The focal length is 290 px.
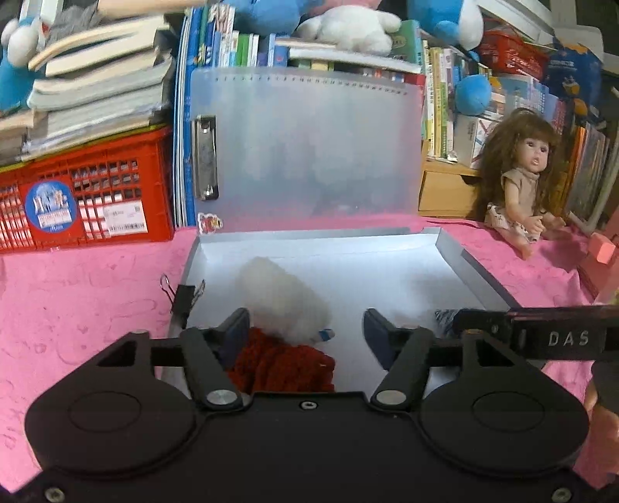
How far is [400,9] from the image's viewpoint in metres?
0.425

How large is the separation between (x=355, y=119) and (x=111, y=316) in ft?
1.216

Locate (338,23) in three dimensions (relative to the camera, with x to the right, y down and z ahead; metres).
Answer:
(0.046, -0.344, 0.352)

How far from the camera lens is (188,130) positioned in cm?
30.7

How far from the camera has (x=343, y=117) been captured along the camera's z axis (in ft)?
1.162

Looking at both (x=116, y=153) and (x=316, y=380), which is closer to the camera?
(x=316, y=380)

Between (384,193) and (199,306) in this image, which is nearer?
(199,306)

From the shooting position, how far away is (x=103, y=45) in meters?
0.202

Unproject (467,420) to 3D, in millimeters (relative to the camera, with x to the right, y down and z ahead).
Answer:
(34, 38, 46)

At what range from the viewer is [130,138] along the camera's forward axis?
10.43 inches

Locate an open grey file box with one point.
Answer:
(449,248)

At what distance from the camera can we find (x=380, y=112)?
1.188 ft

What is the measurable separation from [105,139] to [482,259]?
0.508 m

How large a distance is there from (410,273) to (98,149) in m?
0.391

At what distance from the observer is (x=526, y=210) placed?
40.5cm

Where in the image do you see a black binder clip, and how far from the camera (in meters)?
[182,298], 0.210 meters

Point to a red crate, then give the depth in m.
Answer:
(85, 205), 0.298 m

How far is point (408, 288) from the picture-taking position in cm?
28.8

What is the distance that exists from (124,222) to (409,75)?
456 millimetres

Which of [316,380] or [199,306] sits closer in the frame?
[316,380]
